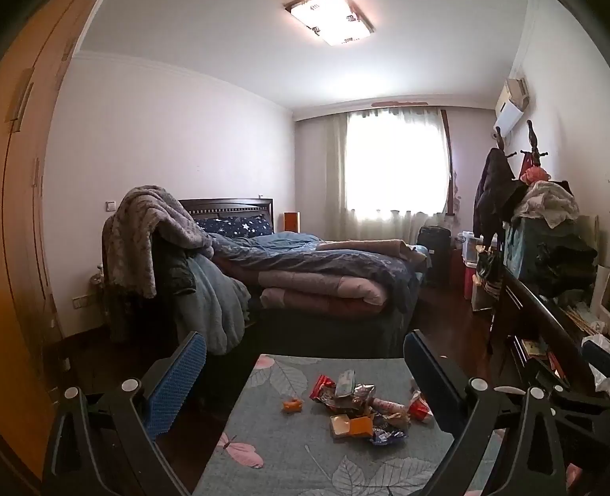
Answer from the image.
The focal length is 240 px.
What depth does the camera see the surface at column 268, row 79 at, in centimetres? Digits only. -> 249.8
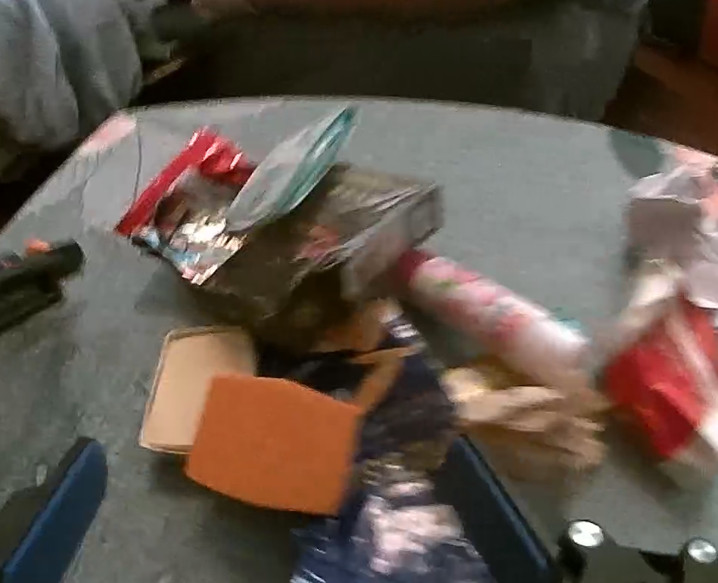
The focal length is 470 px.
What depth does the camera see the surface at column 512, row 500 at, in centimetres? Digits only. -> 8.5
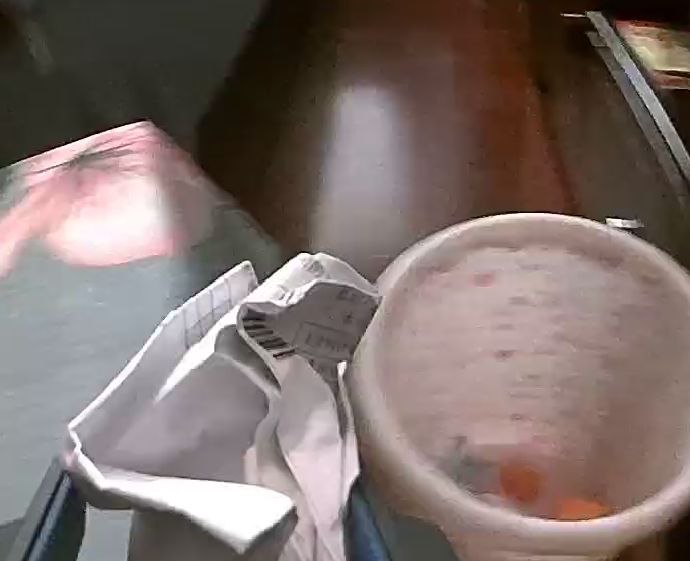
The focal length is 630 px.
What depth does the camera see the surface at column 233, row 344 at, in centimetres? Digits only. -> 12.1
